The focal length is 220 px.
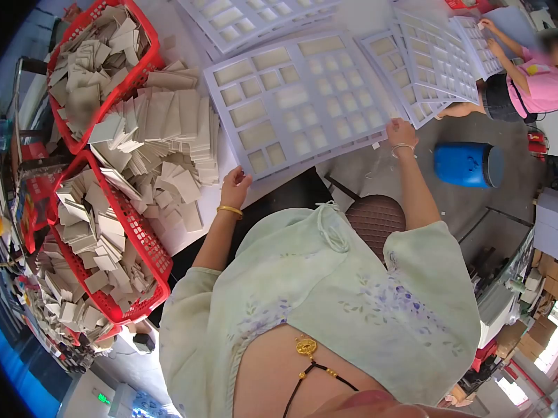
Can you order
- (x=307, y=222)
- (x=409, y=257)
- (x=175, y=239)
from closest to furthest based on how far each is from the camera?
(x=409, y=257)
(x=307, y=222)
(x=175, y=239)

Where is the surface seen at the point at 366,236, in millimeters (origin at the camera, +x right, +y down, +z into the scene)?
(256, 80, 591)

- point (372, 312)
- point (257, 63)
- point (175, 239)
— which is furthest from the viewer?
point (175, 239)

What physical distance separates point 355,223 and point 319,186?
0.226 metres

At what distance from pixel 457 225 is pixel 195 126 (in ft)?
6.912

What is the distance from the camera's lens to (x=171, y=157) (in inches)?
21.06

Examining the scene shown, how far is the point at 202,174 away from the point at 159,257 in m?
0.265

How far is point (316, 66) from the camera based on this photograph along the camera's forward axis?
0.492 m

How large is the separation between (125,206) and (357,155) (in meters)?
1.331

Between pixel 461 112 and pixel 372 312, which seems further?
pixel 461 112

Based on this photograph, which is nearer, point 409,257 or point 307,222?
point 409,257

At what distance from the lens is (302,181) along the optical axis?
0.708m

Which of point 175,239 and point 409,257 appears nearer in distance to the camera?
point 409,257

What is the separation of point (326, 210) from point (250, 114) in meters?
0.316

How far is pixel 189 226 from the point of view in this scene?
607 mm

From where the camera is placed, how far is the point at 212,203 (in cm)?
59.9

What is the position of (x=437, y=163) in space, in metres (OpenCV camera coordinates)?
(1.117, -0.327, 1.193)

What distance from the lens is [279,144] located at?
536 mm

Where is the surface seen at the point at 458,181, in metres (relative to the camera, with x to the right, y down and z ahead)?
(1.218, -0.190, 1.077)

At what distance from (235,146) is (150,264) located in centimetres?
36.7

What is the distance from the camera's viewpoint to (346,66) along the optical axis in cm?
49.0

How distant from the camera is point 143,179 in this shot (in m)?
0.508

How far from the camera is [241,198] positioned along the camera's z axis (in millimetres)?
456
